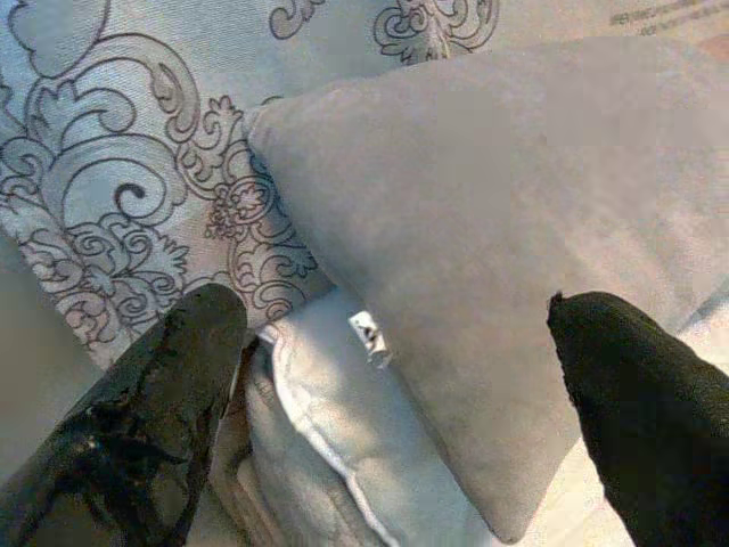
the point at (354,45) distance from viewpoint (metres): 0.336
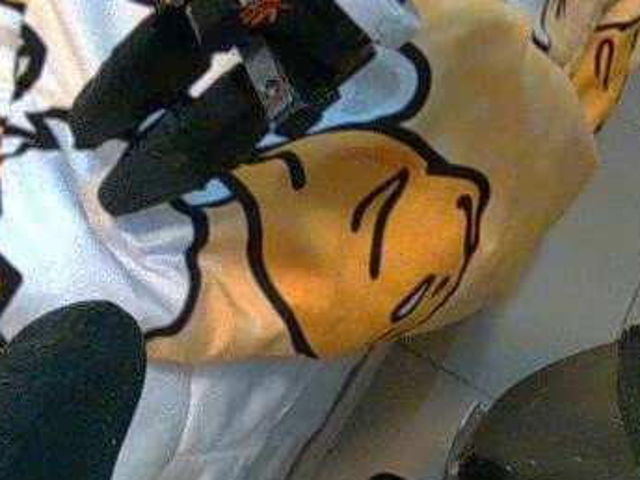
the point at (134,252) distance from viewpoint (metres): 0.269
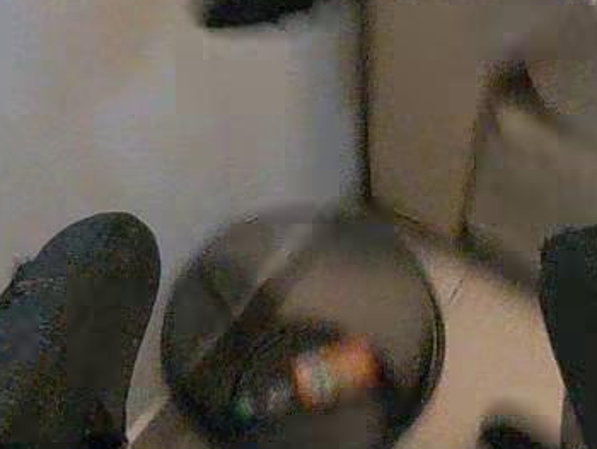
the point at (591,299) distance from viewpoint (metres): 0.086
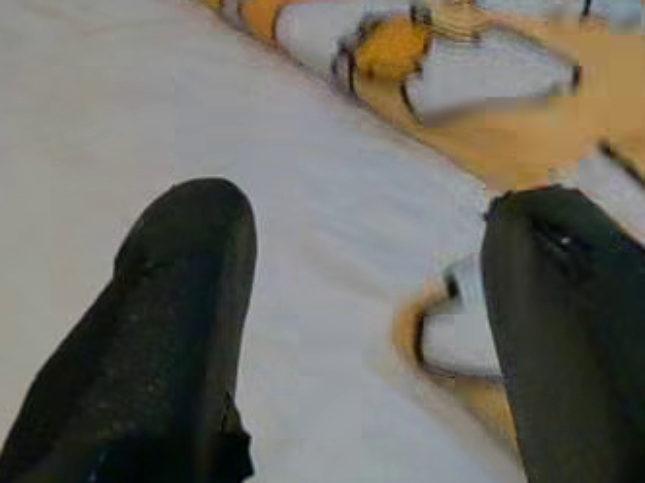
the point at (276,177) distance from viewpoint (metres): 0.514
